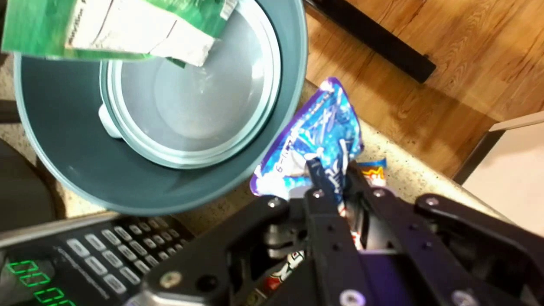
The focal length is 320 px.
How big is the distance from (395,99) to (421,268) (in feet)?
4.014

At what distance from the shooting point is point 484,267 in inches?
4.16

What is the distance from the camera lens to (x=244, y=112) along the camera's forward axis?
0.378 m

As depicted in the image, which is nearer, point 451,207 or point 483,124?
point 451,207

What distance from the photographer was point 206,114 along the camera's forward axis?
0.399m

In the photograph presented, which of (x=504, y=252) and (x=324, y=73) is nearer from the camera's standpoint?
(x=504, y=252)

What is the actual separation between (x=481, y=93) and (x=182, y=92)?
45.44 inches

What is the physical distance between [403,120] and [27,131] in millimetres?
1153

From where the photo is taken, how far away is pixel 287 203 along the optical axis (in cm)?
12.4

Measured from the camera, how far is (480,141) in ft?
3.745

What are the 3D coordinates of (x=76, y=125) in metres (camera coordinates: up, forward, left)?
(0.031, 0.360, 0.219)

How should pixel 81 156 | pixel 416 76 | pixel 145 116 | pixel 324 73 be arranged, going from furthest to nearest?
pixel 324 73 → pixel 416 76 → pixel 145 116 → pixel 81 156

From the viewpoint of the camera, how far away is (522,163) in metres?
0.813

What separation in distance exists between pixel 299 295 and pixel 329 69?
1.243m

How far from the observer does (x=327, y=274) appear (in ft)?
0.252

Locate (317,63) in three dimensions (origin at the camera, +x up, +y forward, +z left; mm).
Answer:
(354, 1257, -181)

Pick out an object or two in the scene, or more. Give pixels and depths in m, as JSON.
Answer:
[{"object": "blue sachet", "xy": [317, 134], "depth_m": 0.171}]

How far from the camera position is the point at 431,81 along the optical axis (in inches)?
46.44
